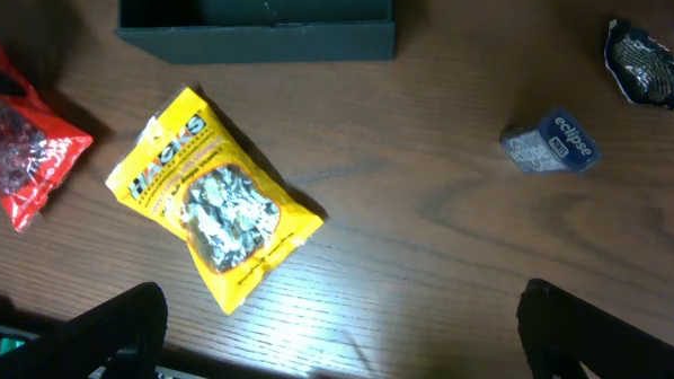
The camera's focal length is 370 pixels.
<question>How far left/right, up/down and in/out from the fingertips is the box at column 198, row 17? A rough figure will do.</question>
<answer>Left 128 millimetres, up 63 millimetres and forward 284 millimetres</answer>
<question>Can you see if the yellow crinkled foil snack packet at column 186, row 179 is left of the fingertips?</question>
<answer>Yes</answer>
<question>Distance from the jaw tips to the yellow crinkled foil snack packet along the approach axis? A rough figure will do.</question>
<answer>197 millimetres</answer>
